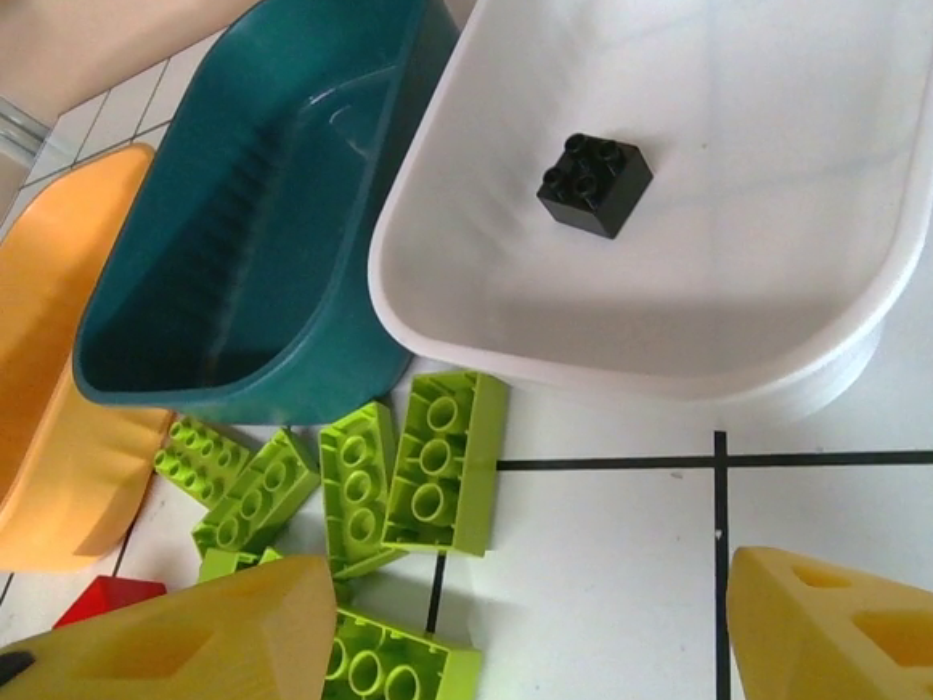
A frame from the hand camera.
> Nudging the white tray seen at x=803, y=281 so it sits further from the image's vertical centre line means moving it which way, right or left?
Right
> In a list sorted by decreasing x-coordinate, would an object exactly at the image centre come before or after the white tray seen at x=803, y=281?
After
